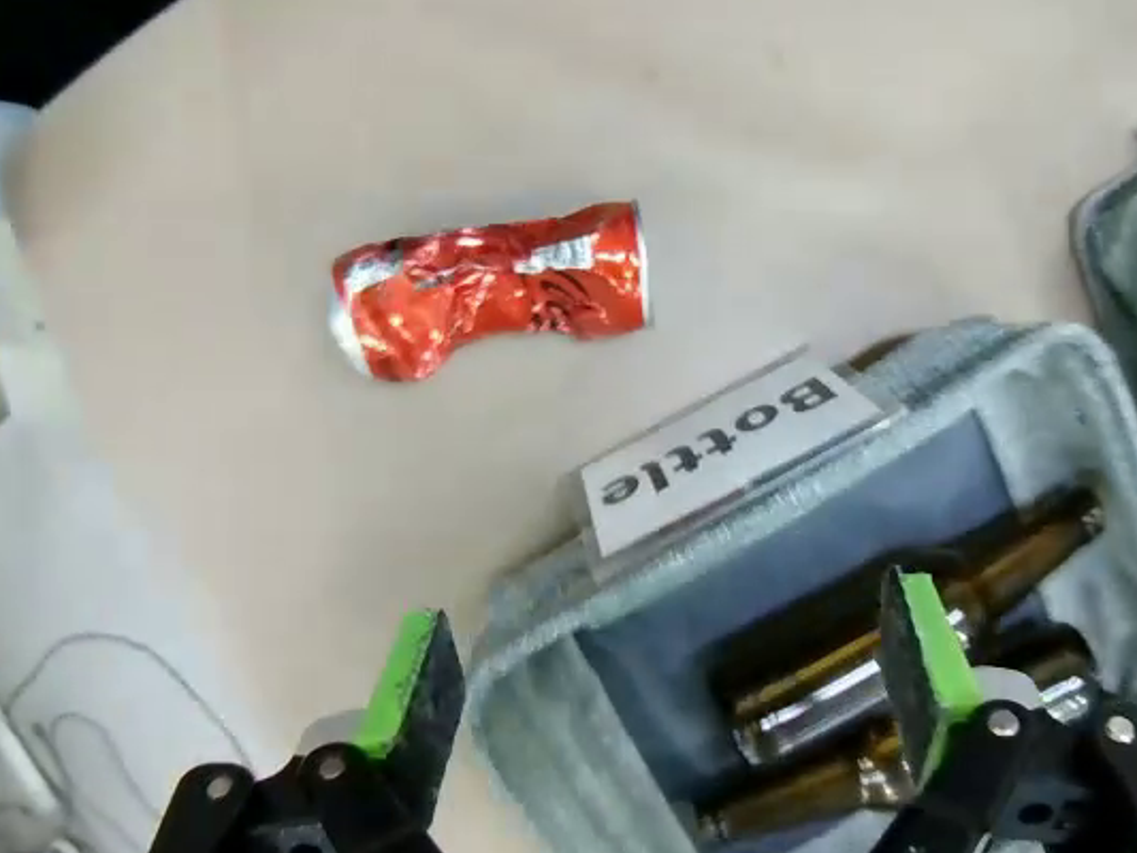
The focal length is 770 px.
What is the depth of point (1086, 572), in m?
0.30
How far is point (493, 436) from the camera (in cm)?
33.1
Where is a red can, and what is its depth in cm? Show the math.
Location: (491, 282)
Edge pixels: (332, 322), (645, 268)
Apparent size = √((645 - 332)² + (322 - 268)²) = 318 px
True size ≈ 11.9 cm
Distance = focal length × true size / apparent size = 770 × 11.9 / 318 = 28.8 cm
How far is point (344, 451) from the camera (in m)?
0.34
